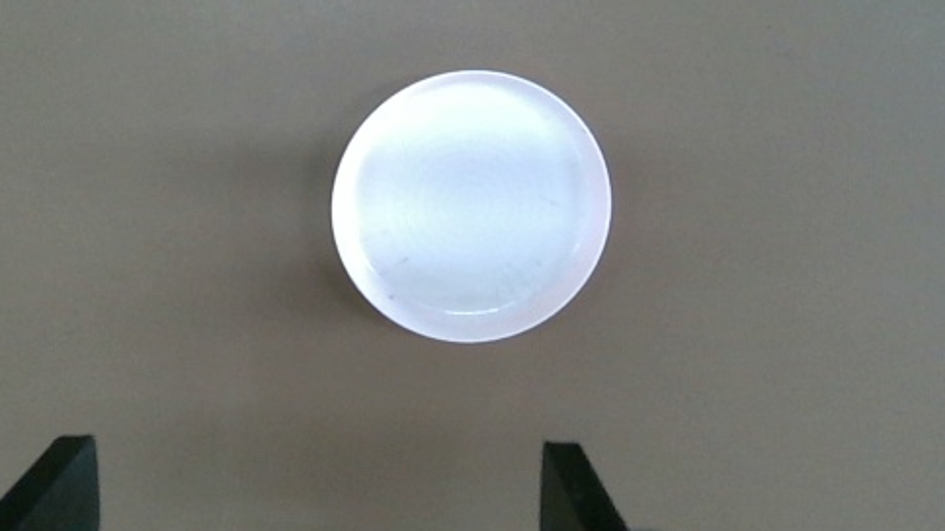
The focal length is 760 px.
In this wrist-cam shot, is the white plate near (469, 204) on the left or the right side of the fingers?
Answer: Right
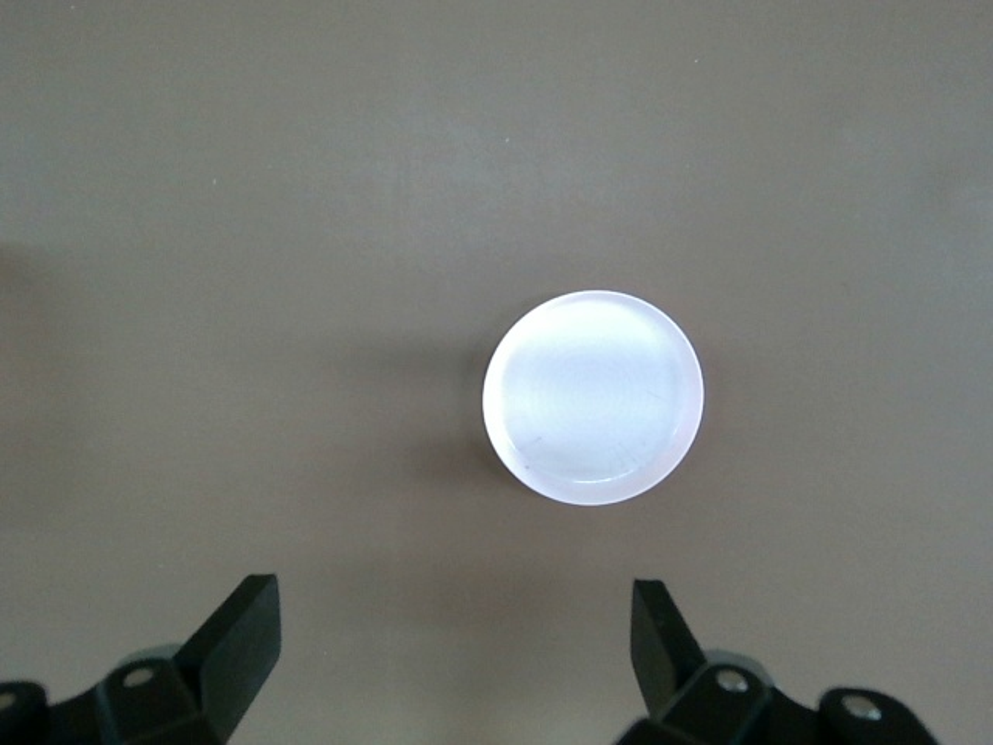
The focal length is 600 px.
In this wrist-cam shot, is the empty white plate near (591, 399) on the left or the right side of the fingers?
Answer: Right
